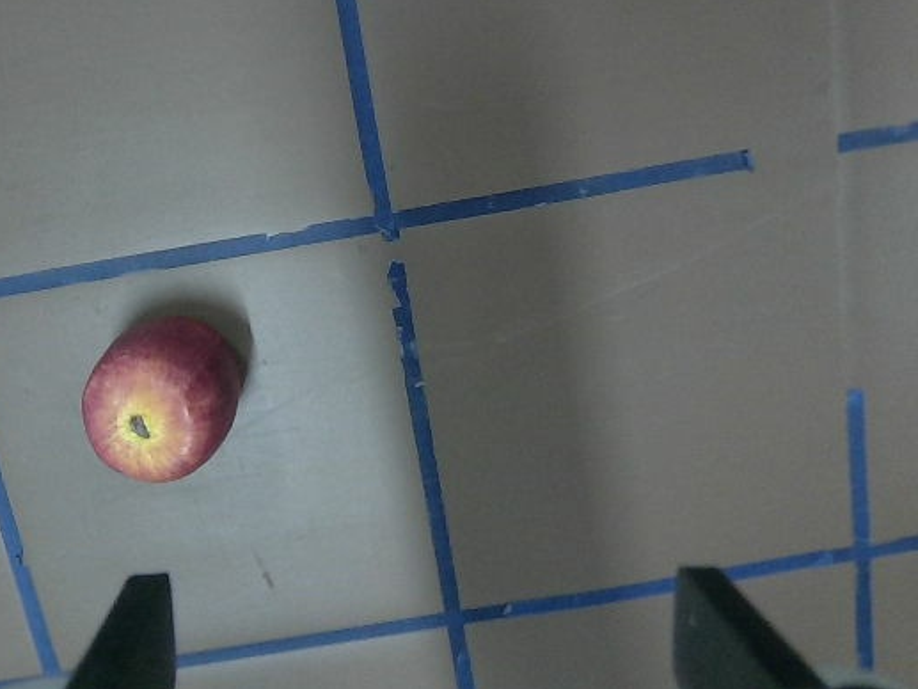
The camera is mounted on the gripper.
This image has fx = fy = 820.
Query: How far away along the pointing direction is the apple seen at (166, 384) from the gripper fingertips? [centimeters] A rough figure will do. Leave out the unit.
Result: 22
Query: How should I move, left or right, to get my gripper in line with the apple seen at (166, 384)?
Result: left
